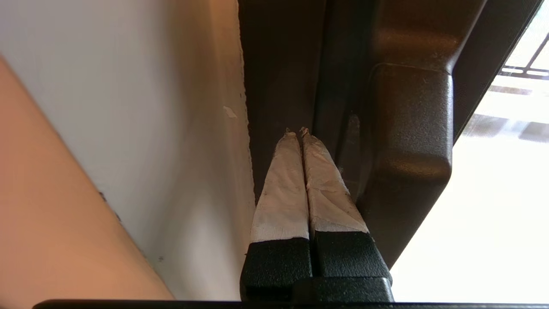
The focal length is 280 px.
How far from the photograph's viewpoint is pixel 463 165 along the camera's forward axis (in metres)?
1.443

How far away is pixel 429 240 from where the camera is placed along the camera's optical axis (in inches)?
47.70

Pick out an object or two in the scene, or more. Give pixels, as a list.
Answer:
- latch handle (411,141)

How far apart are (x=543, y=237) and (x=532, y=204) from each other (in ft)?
0.494

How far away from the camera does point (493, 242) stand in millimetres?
1205

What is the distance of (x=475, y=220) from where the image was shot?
1.278 meters

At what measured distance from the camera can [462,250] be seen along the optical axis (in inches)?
46.55

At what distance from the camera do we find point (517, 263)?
1139 millimetres

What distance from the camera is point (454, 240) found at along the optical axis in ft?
3.980

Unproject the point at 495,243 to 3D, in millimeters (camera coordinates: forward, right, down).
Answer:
(1201, 965, 362)

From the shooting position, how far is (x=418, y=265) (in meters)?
1.160

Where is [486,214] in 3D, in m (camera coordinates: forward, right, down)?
(1.283, 0.986, 0.253)
